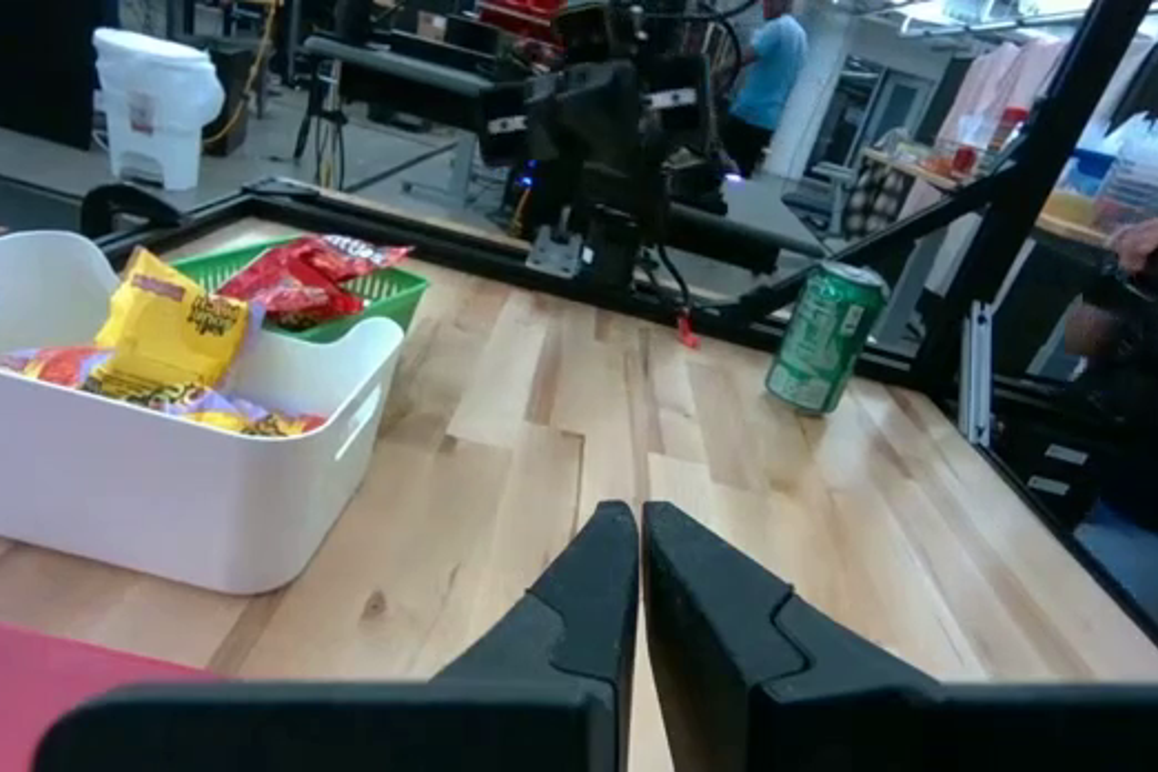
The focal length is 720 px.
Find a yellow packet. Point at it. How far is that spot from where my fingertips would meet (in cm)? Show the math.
Where the fingertips would meet: at (640, 532), depth ≈ 11.0 cm
Yellow packet: at (176, 329), depth ≈ 34.5 cm
Forward = object depth - fingertip depth = 34.5 - 11.0 = 23.5 cm
Right of the fingertips ≈ -20.2 cm
Down from the fingertips ≈ -5.6 cm
Total distance = √(forward² + right² + down²) = √(23.5² + (-20.2)² + (-5.6)²) = 31.5 cm
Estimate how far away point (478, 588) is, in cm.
33.1
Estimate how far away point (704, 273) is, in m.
1.081
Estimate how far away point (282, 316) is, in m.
0.387
